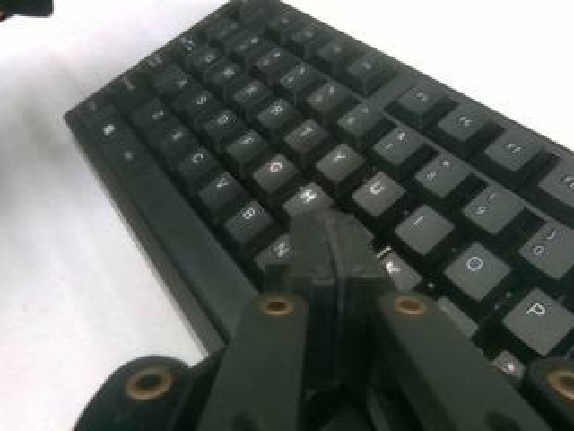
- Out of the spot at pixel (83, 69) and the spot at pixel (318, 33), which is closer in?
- the spot at pixel (318, 33)
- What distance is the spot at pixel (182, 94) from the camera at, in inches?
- 7.1 inches
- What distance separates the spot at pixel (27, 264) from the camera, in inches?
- 6.7 inches
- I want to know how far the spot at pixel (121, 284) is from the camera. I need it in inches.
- 6.1 inches
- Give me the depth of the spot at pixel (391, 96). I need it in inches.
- 6.0 inches
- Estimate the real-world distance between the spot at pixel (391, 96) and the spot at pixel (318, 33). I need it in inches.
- 2.1 inches
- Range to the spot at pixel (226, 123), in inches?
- 6.4 inches
